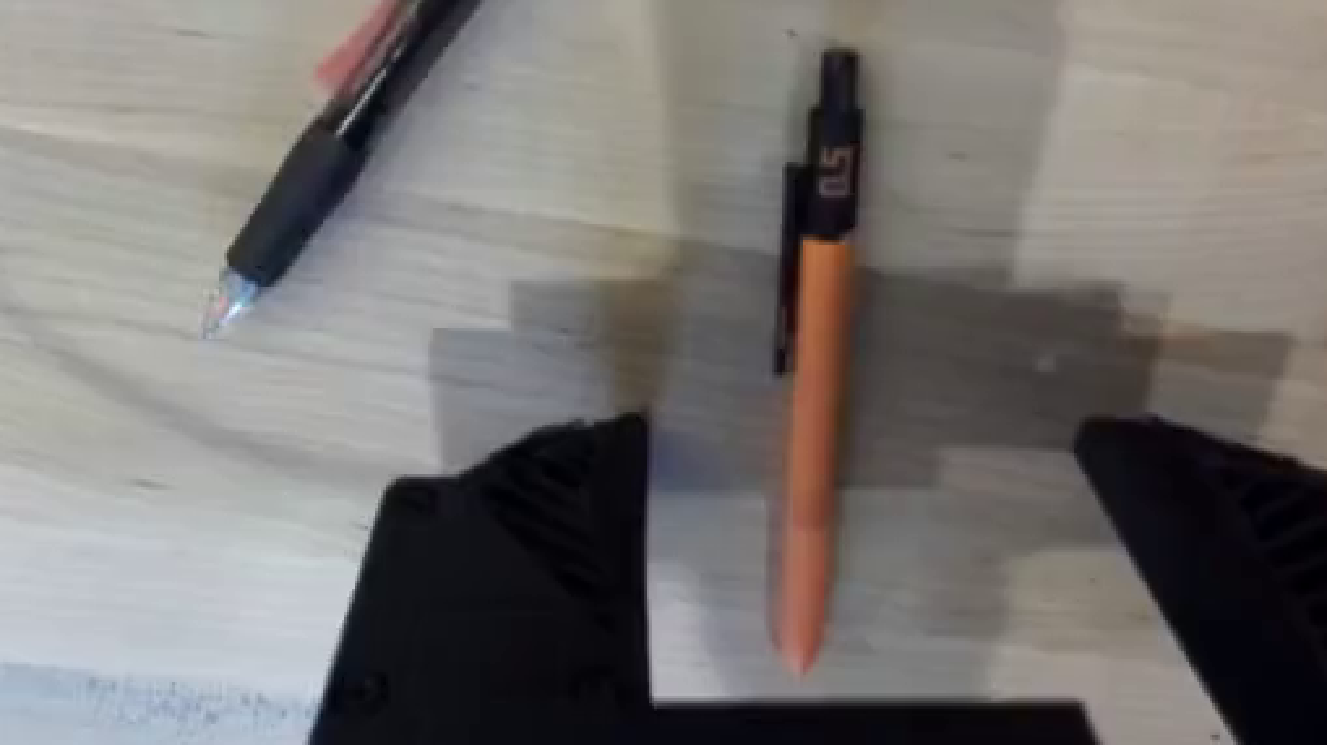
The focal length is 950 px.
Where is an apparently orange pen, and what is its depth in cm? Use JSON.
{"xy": [822, 181], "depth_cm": 17.0}
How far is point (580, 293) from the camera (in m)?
0.190
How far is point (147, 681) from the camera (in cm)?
23.9
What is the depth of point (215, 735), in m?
0.248
